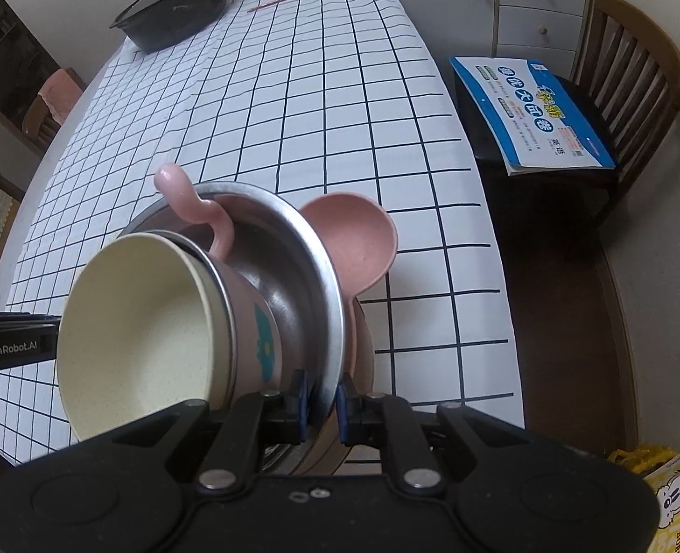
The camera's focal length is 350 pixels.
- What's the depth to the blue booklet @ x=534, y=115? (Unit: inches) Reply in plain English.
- Around 25.9 inches.
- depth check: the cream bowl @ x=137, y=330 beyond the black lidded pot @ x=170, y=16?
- nope
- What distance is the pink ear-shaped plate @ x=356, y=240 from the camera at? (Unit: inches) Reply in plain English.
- About 8.5 inches from the camera.
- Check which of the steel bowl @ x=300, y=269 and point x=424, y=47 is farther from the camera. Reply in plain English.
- It would be point x=424, y=47.
